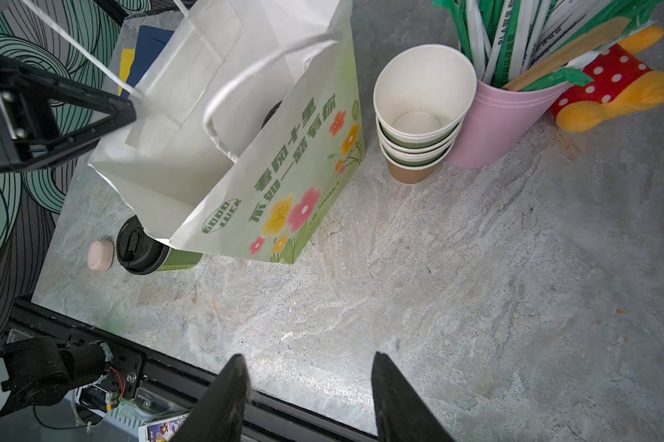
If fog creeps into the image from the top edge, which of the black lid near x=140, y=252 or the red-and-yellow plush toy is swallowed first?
the red-and-yellow plush toy

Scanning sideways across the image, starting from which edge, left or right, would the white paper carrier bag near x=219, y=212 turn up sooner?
left

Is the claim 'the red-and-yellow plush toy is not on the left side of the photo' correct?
yes

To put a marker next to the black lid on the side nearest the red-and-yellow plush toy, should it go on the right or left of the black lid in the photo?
right

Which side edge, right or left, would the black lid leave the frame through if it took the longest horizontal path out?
right

